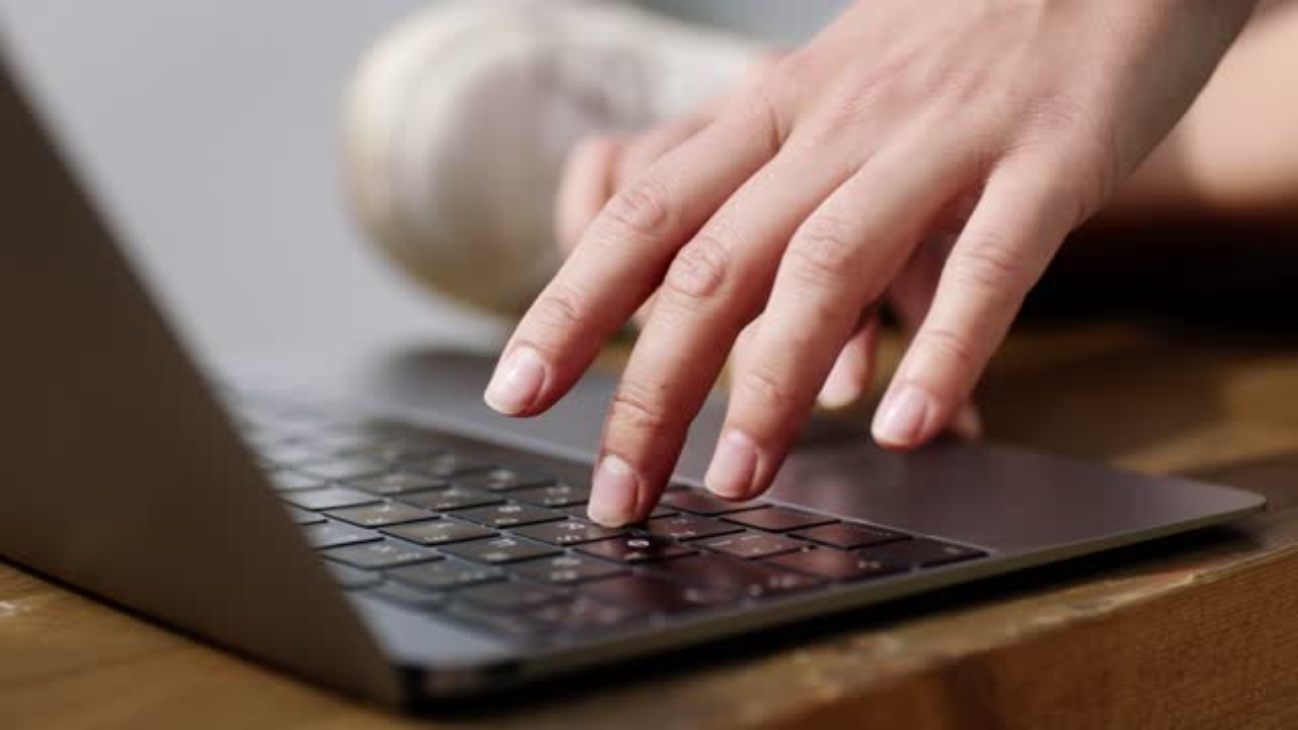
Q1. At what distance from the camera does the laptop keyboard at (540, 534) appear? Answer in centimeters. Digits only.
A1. 65.2

